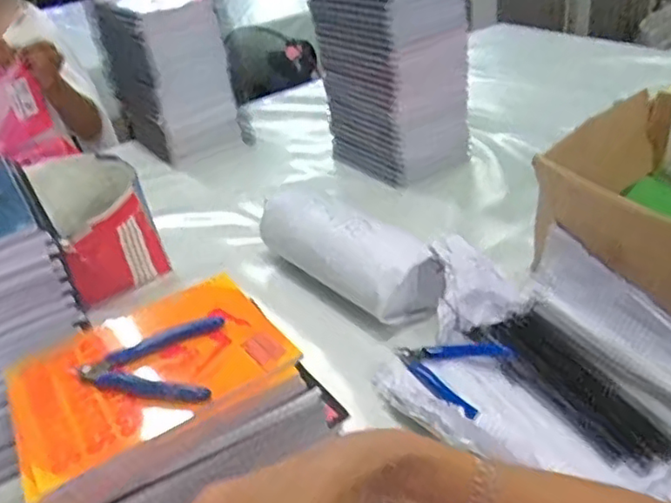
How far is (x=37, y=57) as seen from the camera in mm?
1049

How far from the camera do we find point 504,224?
0.915 m

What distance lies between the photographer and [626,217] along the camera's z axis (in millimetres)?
575

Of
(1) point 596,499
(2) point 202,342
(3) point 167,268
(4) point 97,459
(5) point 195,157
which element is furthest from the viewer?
(5) point 195,157

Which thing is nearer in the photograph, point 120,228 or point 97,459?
point 97,459

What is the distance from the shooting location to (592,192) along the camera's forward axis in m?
0.606

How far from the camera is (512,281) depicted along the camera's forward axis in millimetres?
706

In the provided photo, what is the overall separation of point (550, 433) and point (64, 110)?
1054mm

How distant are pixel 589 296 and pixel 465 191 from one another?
0.324 meters

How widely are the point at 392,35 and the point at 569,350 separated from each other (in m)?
0.499

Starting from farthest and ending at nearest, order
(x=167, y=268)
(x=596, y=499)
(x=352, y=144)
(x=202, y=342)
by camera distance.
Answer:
(x=352, y=144), (x=167, y=268), (x=202, y=342), (x=596, y=499)

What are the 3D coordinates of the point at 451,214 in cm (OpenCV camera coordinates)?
(17.7, -5.7, 95.9)

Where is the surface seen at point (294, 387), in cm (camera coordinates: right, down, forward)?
(-3.1, 10.5, 48.4)

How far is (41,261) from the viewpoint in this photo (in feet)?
1.757

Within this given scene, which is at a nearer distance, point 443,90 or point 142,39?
point 443,90

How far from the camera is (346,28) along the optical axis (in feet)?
3.094

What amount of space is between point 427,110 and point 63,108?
70.8 centimetres

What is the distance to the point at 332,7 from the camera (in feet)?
3.113

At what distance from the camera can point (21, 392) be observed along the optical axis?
49.1cm

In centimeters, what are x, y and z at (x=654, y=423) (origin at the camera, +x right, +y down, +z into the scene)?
(28.3, 15.3, 55.0)

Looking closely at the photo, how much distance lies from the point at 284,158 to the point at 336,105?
0.207 meters

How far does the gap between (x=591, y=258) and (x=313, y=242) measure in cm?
31.6

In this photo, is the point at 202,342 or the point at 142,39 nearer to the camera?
the point at 202,342
